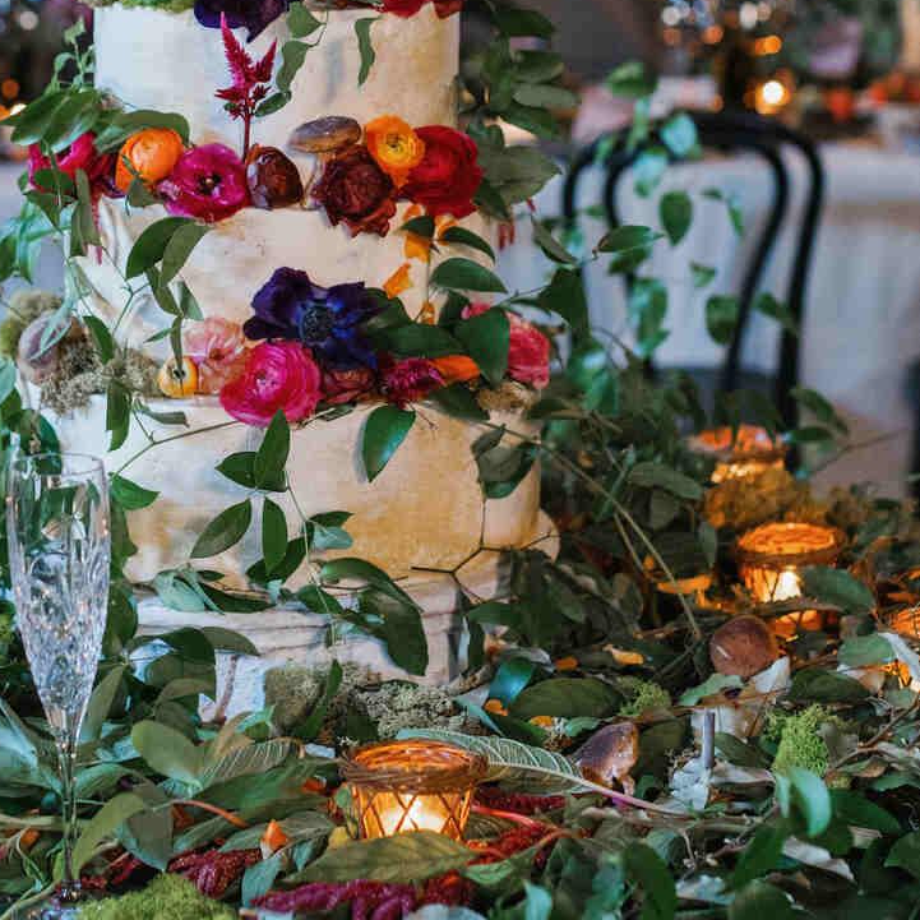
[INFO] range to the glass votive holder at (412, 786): 5.9 ft
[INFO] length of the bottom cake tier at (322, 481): 1.0 ft
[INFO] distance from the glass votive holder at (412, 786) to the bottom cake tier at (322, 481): 1.0 ft
